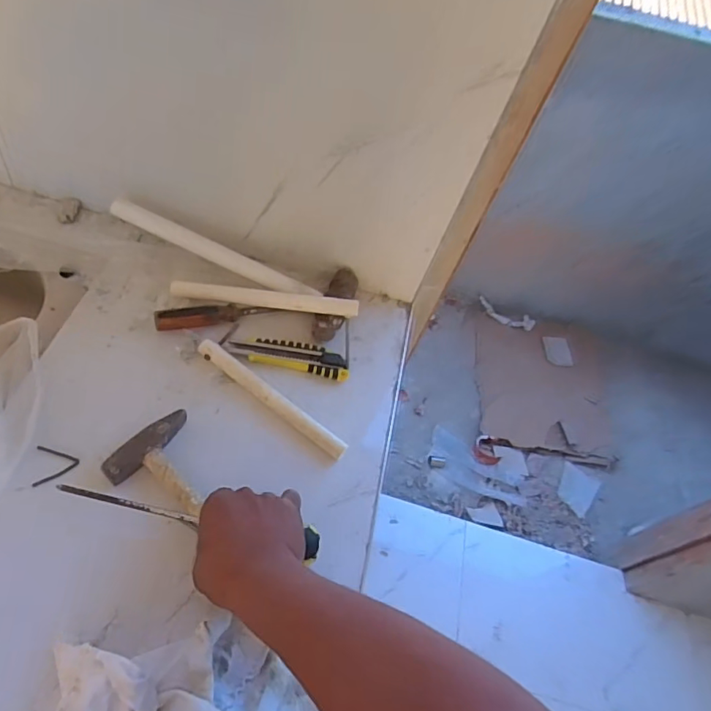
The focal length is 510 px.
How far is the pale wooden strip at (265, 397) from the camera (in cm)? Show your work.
Edges: (200, 343), (342, 454)
Actual span across the view: about 20.7 cm
Span in pixels = sqrt((342 - 200)^2 + (454 - 343)^2) = 180 px
Distance from the camera = focal length * actual span / span in pixels = 510 * 20.7 / 180 = 58.6 cm
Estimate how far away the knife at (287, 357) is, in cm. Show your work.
Edges: (226, 341), (349, 369)
Actual span across the view: about 15.3 cm
Span in pixels = sqrt((349 - 226)^2 + (369 - 341)^2) = 126 px
Distance from the camera = focal length * actual span / span in pixels = 510 * 15.3 / 126 = 61.9 cm
